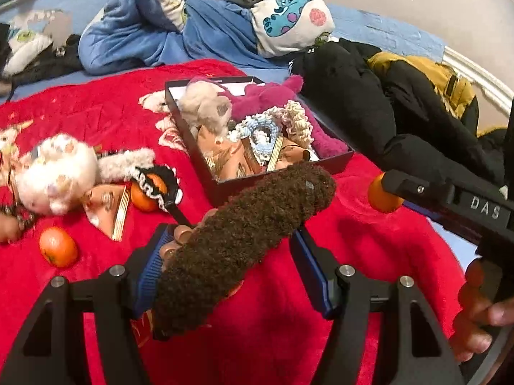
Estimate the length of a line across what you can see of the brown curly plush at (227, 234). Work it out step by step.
True span ≈ 2.8 cm
Edge pixels: (210, 217), (255, 264)
Span in pixels = √((255 − 210)² + (264 − 217)²) = 65 px
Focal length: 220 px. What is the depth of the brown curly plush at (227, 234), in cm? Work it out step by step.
Distance from the camera = focal length × true span / span in pixels = 220 × 2.8 / 65 = 9.5 cm
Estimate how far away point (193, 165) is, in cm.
27.2
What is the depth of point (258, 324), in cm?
13.2
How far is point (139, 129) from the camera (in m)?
0.339
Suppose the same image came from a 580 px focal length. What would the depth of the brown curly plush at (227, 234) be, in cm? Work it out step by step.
Distance from the camera = focal length × true span / span in pixels = 580 × 2.8 / 65 = 25.0 cm
